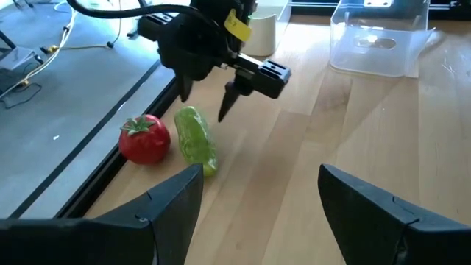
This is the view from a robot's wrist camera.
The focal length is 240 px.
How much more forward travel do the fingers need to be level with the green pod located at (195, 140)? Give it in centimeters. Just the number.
20.7
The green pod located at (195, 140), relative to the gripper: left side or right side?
left
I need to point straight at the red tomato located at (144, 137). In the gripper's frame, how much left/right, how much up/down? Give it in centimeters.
left by 13.3 / down by 5.4
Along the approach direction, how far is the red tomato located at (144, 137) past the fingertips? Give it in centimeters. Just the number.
19.5
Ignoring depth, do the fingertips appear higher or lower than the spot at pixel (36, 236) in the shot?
higher
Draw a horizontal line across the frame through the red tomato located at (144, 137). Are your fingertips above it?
no
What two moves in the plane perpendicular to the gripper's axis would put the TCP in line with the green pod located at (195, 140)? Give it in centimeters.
left by 6.8 / down by 6.3
